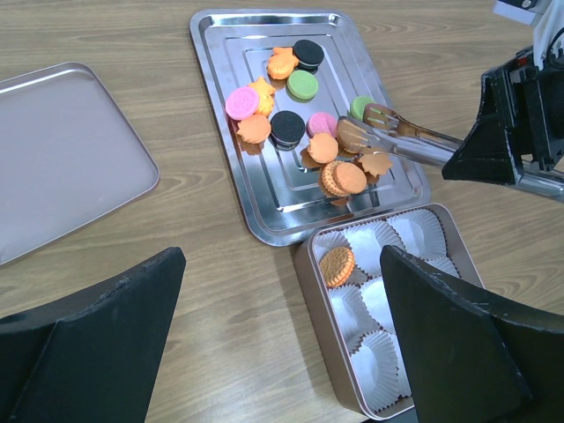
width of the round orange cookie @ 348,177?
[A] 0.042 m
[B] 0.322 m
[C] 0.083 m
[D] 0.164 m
A
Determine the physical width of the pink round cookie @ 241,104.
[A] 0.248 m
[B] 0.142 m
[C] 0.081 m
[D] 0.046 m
D
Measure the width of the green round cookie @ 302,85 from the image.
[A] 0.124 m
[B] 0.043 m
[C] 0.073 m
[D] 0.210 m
B
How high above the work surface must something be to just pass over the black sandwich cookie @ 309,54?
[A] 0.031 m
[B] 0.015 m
B
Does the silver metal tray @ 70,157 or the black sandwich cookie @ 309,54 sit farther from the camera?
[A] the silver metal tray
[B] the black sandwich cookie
B
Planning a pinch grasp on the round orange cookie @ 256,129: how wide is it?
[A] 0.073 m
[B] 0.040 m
B
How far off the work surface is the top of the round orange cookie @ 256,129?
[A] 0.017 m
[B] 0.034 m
A
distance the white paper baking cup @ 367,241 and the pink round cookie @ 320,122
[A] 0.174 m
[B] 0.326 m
A
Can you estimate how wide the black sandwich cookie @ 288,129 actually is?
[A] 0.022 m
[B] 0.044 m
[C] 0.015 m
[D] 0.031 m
B
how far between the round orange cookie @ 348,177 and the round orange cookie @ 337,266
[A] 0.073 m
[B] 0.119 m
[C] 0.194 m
B
